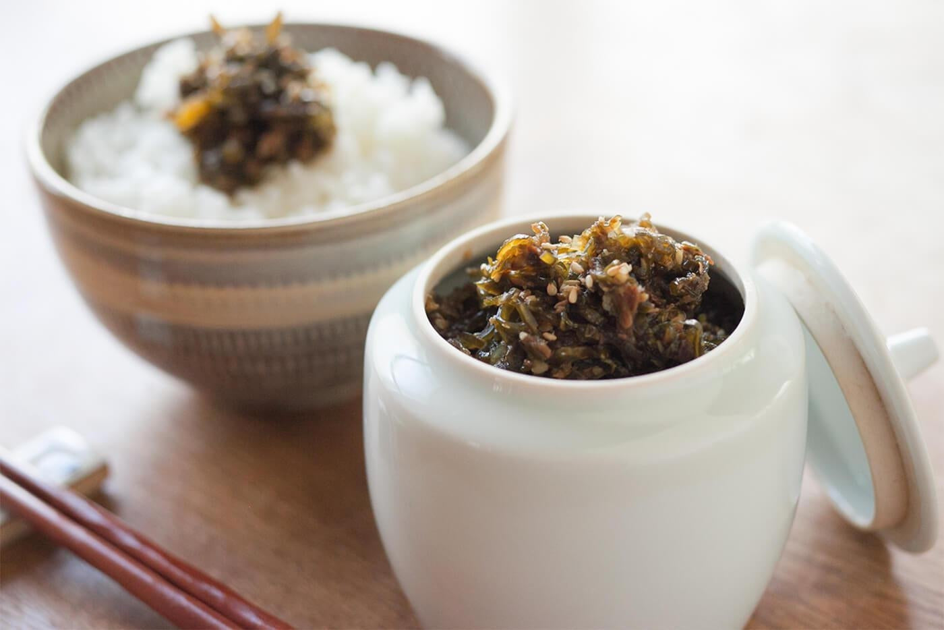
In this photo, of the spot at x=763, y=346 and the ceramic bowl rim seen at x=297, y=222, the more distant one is the ceramic bowl rim seen at x=297, y=222.
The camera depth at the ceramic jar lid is 0.30 meters.
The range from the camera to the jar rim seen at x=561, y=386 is 0.26 meters.
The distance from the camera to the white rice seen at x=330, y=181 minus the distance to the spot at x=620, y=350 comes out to 0.10 meters.
